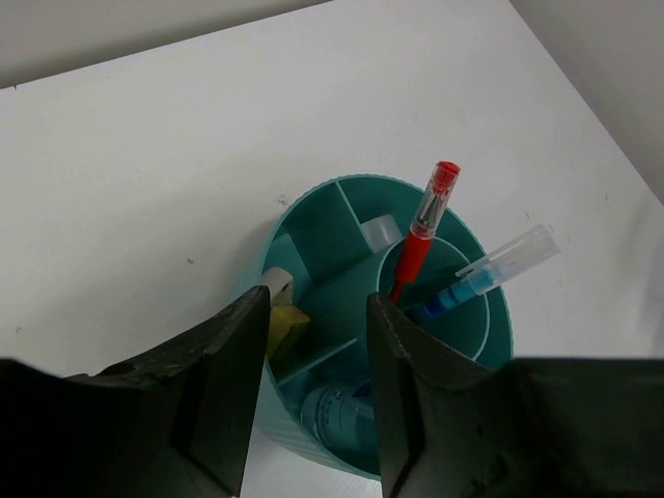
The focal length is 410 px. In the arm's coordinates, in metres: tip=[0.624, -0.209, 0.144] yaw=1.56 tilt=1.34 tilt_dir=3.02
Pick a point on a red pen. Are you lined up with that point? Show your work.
Red pen: pixel (430, 213)
Going straight down, the gripper lands at: (275, 326)
Offset right in the picture ≈ 0.039 m
Offset up in the picture ≈ 0.034 m
Picture right, in the arm's axes = (cos(yaw), sin(yaw)) = (cos(1.56), sin(1.56)) = (0.011, 1.000)
Picture up, in the arm's axes = (-sin(yaw), cos(yaw)) = (-1.000, 0.011)
Move = offset right * picture right + offset up * picture up = 0.039 * (0.011, 1.000) + 0.034 * (-1.000, 0.011) = (-0.034, 0.039) m
New position = tip + move = (0.624, -0.209) + (-0.034, 0.039) = (0.590, -0.170) m
Distance to move = sqrt((-0.034)^2 + 0.039^2) = 0.052 m
Lined up (within 0.02 m)? 0.052 >= 0.02, so no
